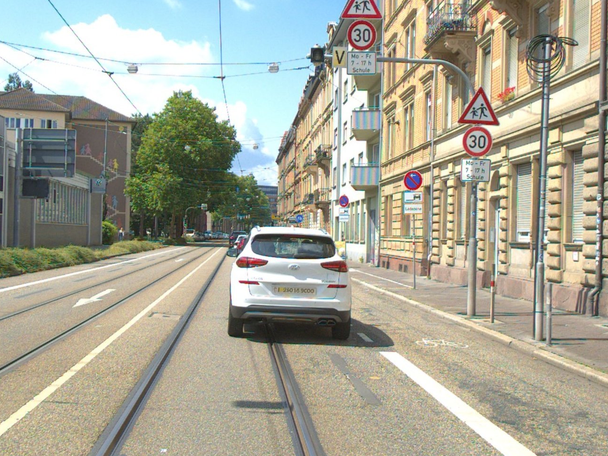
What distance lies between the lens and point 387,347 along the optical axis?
11.3 m

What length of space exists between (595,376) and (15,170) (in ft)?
127

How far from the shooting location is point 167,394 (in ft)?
24.1

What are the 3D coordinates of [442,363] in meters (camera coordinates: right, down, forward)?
(1.79, 1.68, 9.96)

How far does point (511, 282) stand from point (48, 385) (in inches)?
596

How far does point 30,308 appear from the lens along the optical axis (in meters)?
14.6

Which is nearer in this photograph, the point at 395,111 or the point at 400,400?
the point at 400,400

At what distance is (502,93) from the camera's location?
68.6 feet

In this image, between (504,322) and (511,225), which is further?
(511,225)

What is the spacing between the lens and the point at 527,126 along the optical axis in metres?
19.1

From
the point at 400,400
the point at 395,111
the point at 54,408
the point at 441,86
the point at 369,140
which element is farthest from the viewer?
the point at 369,140

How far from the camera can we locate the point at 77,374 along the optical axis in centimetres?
806

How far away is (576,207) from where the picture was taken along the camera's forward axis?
1738 centimetres

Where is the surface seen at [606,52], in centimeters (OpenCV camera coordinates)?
(601, -332, 1550)

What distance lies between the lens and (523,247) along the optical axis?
65.7ft

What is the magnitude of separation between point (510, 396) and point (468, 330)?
5744mm

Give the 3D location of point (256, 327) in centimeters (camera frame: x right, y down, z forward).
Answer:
(-70, 139, 1115)

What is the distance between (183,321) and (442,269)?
597 inches

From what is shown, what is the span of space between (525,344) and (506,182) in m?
9.98

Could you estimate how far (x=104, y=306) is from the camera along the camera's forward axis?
1552 centimetres

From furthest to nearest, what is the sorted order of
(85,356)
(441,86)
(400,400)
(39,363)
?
(441,86) > (85,356) > (39,363) > (400,400)

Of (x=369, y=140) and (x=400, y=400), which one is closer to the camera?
(x=400, y=400)

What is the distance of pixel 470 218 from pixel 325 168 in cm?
4006
